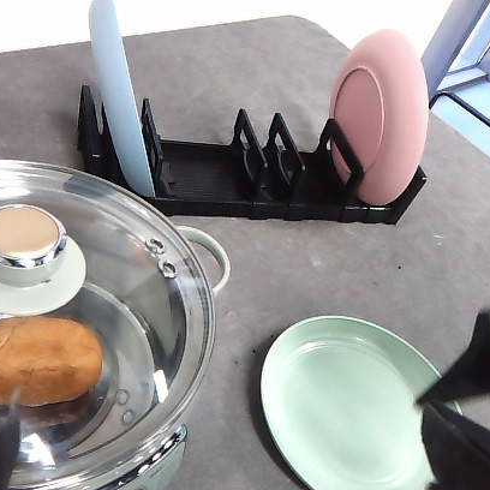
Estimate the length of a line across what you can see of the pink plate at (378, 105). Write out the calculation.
Real span: about 19.4 cm
Edges: (379, 31), (379, 204)
Apparent span = 204 - 31 = 173 px
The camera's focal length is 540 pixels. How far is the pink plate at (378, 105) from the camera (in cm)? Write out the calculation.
Distance = focal length * real span / apparent span = 540 * 19.4 / 173 = 60.6 cm
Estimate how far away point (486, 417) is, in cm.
56.4
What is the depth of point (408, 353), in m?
0.57
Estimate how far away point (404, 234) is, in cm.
72.7
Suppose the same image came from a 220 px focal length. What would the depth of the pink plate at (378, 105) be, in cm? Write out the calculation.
Distance = focal length * real span / apparent span = 220 * 19.4 / 173 = 24.7 cm
